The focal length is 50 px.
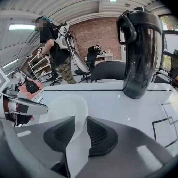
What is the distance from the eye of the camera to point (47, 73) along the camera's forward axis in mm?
2561

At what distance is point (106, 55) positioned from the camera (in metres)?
1.906

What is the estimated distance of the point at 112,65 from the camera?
49.1 centimetres

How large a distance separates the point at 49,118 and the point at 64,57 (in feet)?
2.562

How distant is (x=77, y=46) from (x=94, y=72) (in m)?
2.552

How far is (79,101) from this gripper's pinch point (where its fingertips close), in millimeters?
36

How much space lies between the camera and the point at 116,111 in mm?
115

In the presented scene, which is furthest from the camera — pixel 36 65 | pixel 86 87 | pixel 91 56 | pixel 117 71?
pixel 36 65

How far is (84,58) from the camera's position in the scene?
2.077 m

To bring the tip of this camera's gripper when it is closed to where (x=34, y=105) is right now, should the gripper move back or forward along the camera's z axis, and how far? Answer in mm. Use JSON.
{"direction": "back", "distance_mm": 18}

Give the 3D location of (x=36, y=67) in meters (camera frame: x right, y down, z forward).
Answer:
(-3.695, -1.562, 2.491)

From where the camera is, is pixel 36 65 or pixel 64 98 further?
pixel 36 65

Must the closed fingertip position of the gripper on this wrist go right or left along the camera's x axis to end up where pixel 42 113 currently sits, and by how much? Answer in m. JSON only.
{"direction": "left", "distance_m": 0.106}

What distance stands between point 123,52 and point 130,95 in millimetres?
2820

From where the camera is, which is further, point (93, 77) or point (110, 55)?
point (110, 55)

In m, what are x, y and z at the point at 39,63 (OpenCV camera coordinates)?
(-3.080, -1.653, 2.267)

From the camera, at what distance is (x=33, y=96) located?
1.023 metres

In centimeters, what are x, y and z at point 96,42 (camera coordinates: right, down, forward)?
(41.1, -214.0, 200.7)

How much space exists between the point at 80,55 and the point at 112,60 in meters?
1.543

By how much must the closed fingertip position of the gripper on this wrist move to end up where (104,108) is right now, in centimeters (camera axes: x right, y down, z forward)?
(6.2, -0.7, 2.3)

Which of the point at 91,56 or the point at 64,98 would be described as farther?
the point at 91,56

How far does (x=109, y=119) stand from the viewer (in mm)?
103

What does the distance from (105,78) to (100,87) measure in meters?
0.391

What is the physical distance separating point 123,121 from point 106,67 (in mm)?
516

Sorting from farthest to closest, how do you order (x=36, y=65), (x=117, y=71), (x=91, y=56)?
1. (x=36, y=65)
2. (x=91, y=56)
3. (x=117, y=71)

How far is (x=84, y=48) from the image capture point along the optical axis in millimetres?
2218

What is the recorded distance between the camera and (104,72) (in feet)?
1.727
